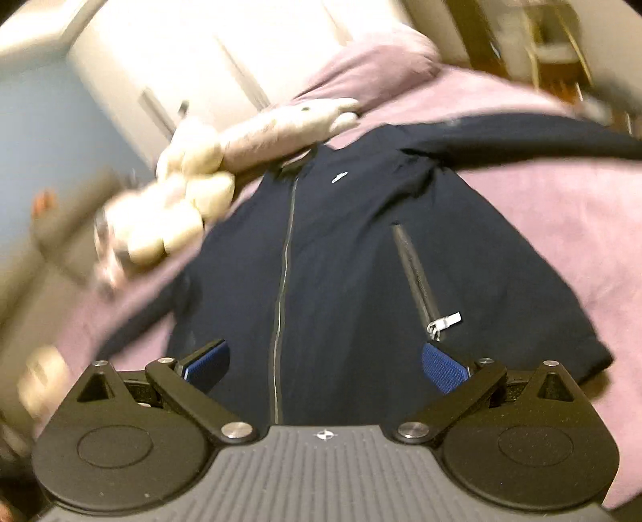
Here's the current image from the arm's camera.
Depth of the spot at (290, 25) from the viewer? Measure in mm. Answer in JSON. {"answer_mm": 1634}
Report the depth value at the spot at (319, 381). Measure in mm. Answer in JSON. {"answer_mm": 280}
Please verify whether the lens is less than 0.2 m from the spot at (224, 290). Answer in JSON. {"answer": false}
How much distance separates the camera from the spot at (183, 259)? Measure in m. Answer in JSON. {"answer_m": 0.797}
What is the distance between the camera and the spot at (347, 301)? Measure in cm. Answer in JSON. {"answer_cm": 32.3}
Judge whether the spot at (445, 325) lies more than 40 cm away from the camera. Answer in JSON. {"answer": false}
